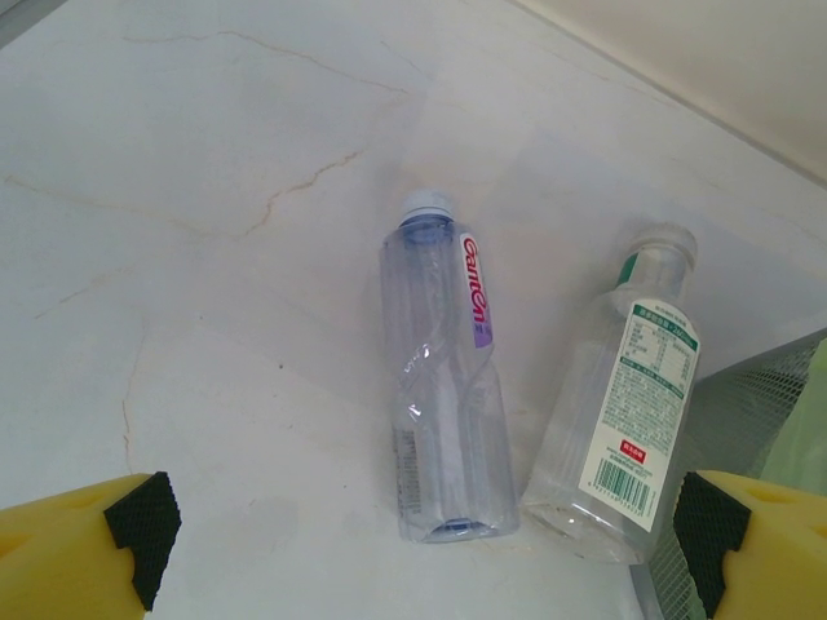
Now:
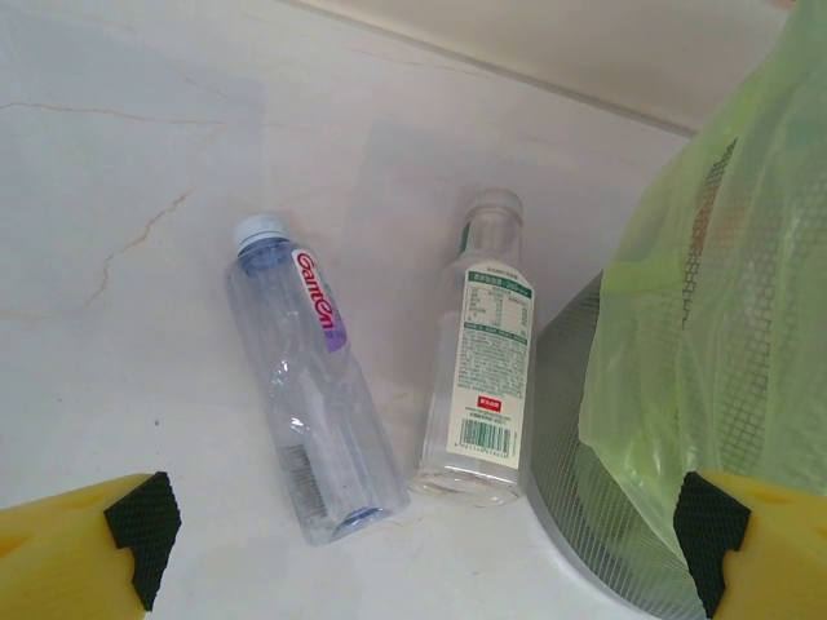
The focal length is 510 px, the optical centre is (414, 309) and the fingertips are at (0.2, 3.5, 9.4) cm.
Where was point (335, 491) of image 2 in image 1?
[441, 492]
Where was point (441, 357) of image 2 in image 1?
[569, 386]
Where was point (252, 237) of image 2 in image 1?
[421, 209]
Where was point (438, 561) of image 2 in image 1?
[521, 599]
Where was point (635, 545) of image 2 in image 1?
out of view
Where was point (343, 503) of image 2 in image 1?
[445, 506]
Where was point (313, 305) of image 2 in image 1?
[469, 294]
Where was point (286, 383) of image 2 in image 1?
[422, 368]
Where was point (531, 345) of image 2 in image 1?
[686, 402]
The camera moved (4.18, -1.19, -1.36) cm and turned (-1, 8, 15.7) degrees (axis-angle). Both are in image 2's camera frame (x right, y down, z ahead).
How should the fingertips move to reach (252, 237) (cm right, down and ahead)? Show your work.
Same point in image 1: (421, 209)
Lens distortion: small
Corrected for the turn = (421, 209) rotated by (1, -8, -15.7) degrees = (321, 210)
Disparity in x = 321 - 252 = 69 px
Pixels from centre = 321 - 414 = -93 px
Depth = (focal length * move right - pixels from centre * move ahead) / disparity = (510 * 4.18 - (-93) * (-1.36)) / 69 = (2131.8 - 126.48) / 69 = 2005.32 / 69 = 29.1 cm
Right of the camera = (x - centre x) * depth / focal length = (252 - 414) * 29.1 / 510 = -9.2 cm
Down from the camera = (y - centre y) * depth / focal length = (237 - 309) * 29.1 / 510 = -4.1 cm
Offset = (right, down, depth) - fingertips = (-9.2, -4.1, 29.1) - (0.2, 3.5, 9.4) = (-9.4, -7.6, 19.7) cm
Would closing now pinch that exact spot? no
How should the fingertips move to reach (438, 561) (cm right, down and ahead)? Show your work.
Same point in image 1: (521, 599)
Lens distortion: small
Corrected for the turn = (521, 599) rotated by (1, -8, -15.7) degrees = (518, 551)
Disparity in x = 518 - 438 = 80 px
Pixels from centre = 518 - 414 = 104 px
Depth = (focal length * move right - pixels from centre * move ahead) / disparity = (510 * 4.18 - 104 * (-1.36)) / 80 = (2131.8 - (-141.44)) / 80 = 2273.24 / 80 = 28.4 cm
Right of the camera: about 1.4 cm
Down from the camera: about 14.2 cm
Offset = (right, down, depth) - fingertips = (1.4, 14.2, 28.4) - (0.2, 3.5, 9.4) = (1.2, 10.7, 19.0) cm
Would closing now pinch that exact spot? no
